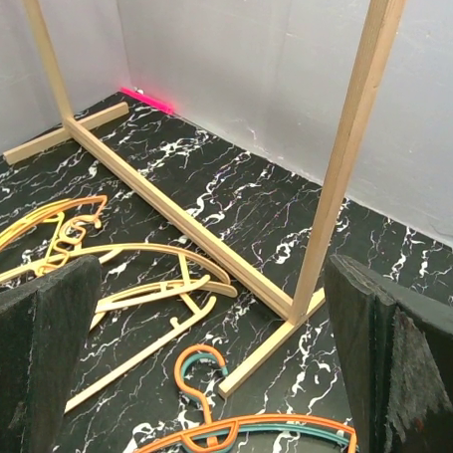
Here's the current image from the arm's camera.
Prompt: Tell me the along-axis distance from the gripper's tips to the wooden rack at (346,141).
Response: about 0.149m

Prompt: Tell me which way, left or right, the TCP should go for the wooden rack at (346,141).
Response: right

